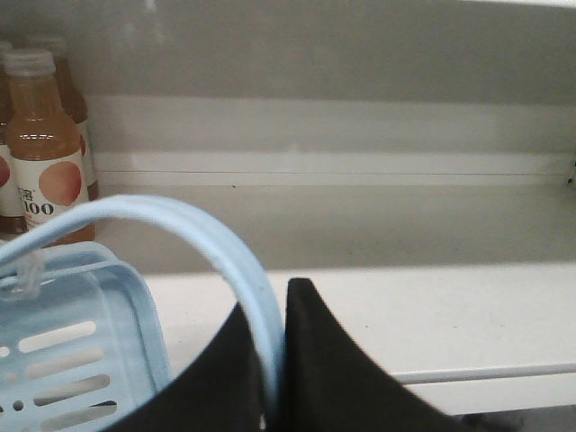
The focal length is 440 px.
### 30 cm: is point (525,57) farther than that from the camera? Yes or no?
yes

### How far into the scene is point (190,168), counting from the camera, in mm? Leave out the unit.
620

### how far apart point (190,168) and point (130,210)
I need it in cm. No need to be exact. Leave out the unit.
51

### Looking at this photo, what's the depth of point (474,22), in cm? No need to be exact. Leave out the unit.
57

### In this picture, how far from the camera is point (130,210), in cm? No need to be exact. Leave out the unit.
12

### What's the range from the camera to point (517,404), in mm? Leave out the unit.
371

